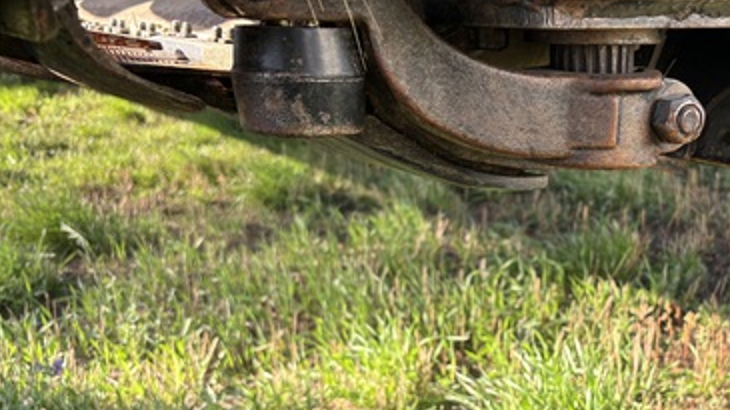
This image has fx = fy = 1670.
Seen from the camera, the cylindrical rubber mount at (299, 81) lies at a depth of 29.8 inches.
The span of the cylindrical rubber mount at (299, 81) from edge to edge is 2.4 inches.
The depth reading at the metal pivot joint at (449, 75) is 30.8 inches.
